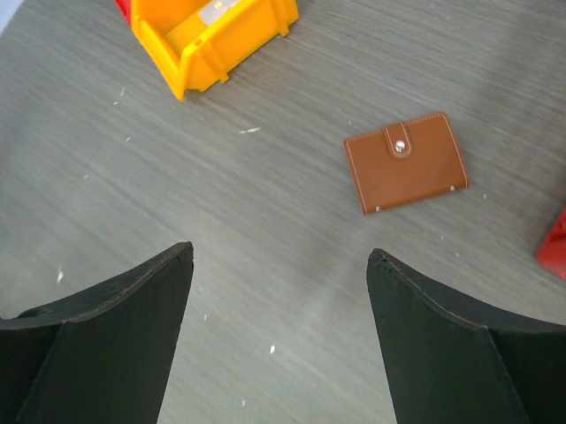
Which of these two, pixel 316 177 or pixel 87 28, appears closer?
pixel 316 177

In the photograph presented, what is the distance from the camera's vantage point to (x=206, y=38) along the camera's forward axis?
1.104 feet

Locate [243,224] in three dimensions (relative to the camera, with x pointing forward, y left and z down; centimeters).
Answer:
(38.0, 4.5, 1.4)

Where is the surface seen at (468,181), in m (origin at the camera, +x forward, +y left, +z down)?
(0.328, -0.175, -0.029)

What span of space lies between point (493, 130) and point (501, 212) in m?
0.083

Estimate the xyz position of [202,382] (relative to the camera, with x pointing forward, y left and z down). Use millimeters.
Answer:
(363, 87, 181)

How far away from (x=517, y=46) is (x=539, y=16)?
0.038 metres

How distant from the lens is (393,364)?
11.3 cm

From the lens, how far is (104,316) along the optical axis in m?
0.078

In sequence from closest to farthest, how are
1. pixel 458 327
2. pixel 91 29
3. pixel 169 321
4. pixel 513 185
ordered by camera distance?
pixel 458 327 → pixel 169 321 → pixel 513 185 → pixel 91 29

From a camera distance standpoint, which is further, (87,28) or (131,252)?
(87,28)

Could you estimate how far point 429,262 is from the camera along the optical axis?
1.096ft

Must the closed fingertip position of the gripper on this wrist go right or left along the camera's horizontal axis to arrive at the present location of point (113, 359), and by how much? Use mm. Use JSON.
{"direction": "left", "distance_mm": 38}

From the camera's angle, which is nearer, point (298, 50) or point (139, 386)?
point (139, 386)

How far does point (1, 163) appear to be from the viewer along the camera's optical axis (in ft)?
1.535

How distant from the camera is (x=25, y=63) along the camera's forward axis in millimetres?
488

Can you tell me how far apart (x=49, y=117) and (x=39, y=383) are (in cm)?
51.1

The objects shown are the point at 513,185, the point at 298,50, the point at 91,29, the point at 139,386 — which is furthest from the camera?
the point at 91,29

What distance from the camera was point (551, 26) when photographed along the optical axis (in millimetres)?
347

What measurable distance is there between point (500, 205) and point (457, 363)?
1.020ft

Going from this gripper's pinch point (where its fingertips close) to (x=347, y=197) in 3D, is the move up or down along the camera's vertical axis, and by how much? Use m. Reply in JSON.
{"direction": "up", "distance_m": 0.033}

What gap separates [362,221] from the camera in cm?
35.4

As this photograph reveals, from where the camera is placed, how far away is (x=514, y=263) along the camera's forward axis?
0.318m

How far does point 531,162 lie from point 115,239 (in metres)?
0.454

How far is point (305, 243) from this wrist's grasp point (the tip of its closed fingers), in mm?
216

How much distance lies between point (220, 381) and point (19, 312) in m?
0.274

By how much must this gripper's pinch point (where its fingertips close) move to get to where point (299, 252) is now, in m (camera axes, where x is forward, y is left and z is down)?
(0.213, -0.018, 0.024)
